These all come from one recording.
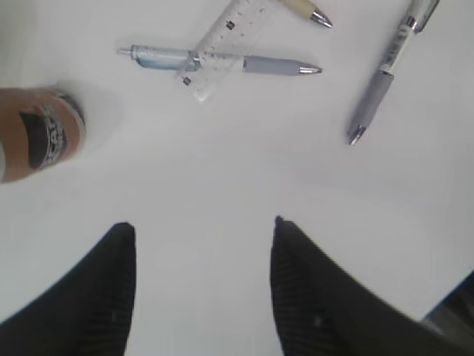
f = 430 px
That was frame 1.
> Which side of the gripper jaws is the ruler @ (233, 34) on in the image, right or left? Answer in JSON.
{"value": "right"}
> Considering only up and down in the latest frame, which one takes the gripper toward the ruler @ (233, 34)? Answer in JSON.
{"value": "up"}
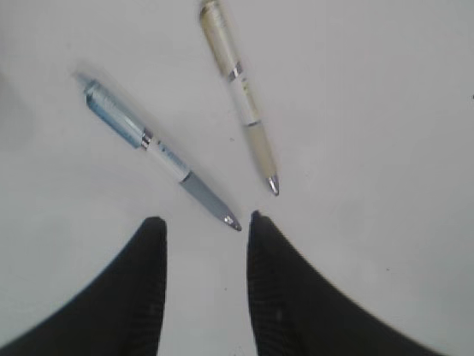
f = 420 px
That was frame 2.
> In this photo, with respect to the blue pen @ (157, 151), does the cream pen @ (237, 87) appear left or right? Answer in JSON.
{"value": "right"}
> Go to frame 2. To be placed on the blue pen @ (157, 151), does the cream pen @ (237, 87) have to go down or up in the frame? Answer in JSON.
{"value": "down"}
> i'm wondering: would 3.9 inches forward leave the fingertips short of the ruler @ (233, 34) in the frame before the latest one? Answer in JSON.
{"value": true}
